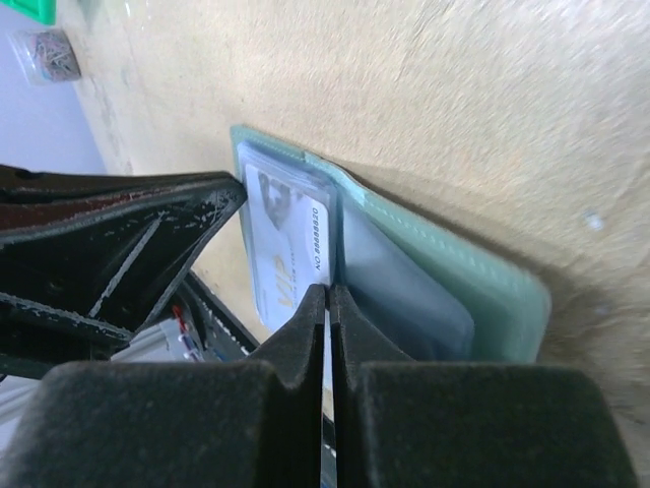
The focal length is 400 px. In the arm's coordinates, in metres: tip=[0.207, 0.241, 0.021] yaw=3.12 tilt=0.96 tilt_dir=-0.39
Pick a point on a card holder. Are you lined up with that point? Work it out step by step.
Card holder: at (461, 279)
Going straight down, the gripper lands at: (357, 277)
Offset right in the image ≈ 0.048 m
Offset up in the image ≈ 0.032 m
Image right, in the arm's axes = (cos(yaw), sin(yaw)) = (cos(3.12), sin(3.12)) = (-1.000, 0.022)
Image up, in the arm's axes = (-sin(yaw), cos(yaw)) = (-0.022, -1.000)
Move = offset right × image right + offset up × image up = 0.048 × (-1.000, 0.022) + 0.032 × (-0.022, -1.000) = (-0.049, -0.031) m
Target = tip + move = (0.207, 0.241) + (-0.049, -0.031) = (0.158, 0.210) m
Distance to move = √((-0.049)² + (-0.031)²) = 0.058 m
Lined up (within 0.02 m)? 0.058 ≥ 0.02, so no
